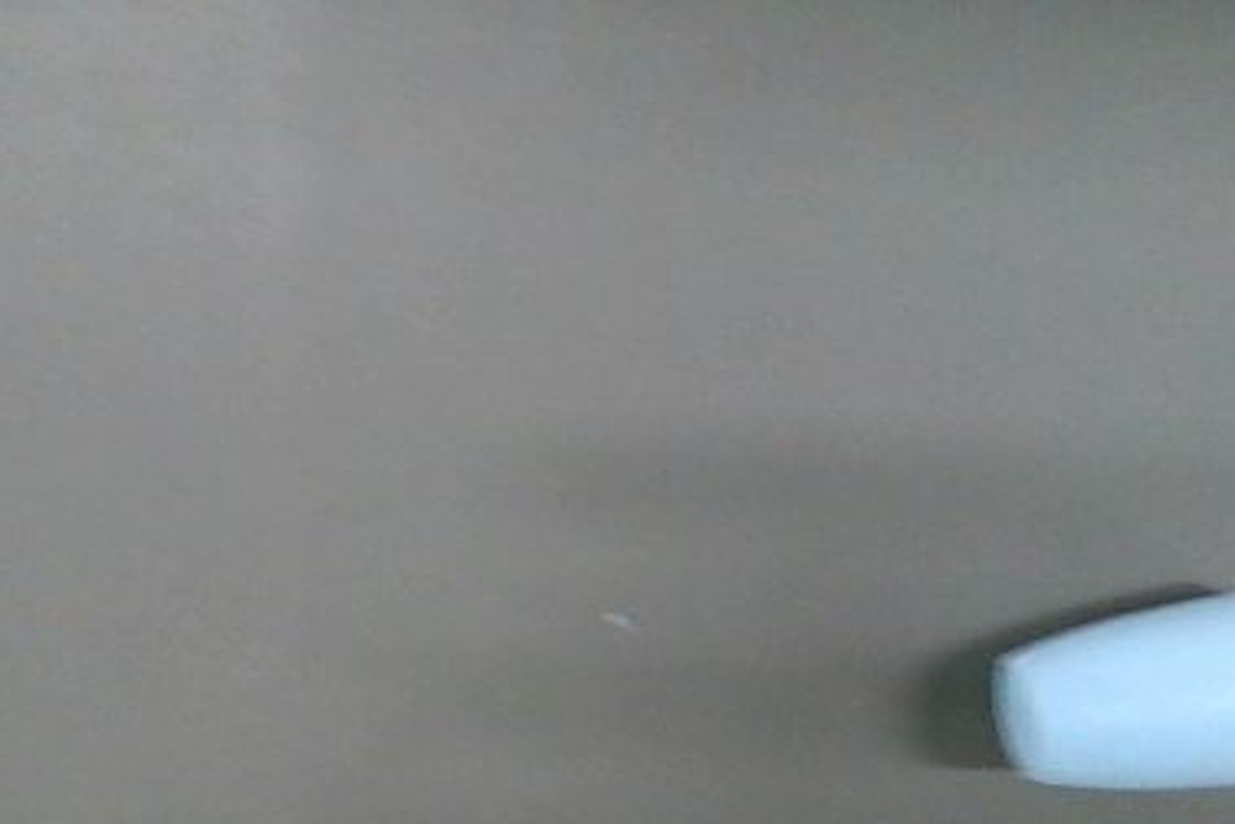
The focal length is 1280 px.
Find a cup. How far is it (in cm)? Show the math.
Location: (1213, 691)
Edge pixels: (1161, 608), (1179, 785)
Span in pixels = √((1179 - 1161)² + (785 - 608)²) = 178 px
True span ≈ 6.9 cm
Depth = focal length · true span / span in pixels = 1280 · 6.9 / 178 = 49.6 cm
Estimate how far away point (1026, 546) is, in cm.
53.1
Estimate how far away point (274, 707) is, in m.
0.557
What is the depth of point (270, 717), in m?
0.559
